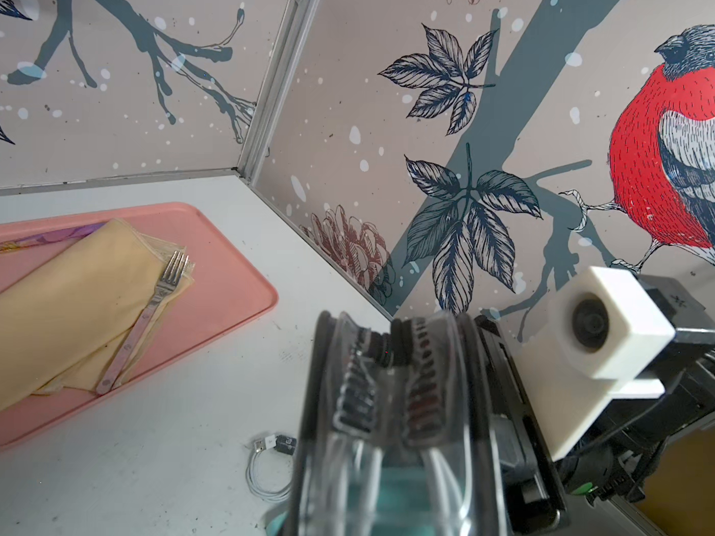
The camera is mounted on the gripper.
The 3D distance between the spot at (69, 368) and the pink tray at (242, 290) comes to 24.3 cm.
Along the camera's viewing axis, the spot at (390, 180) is 73.1 cm out.
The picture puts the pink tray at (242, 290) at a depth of 60.3 cm.
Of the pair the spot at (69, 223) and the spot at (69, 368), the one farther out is the spot at (69, 223).
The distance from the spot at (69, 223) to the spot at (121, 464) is 33.7 cm.
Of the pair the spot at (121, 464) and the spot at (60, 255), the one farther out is the spot at (60, 255).
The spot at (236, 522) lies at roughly 37.5 cm from the camera.
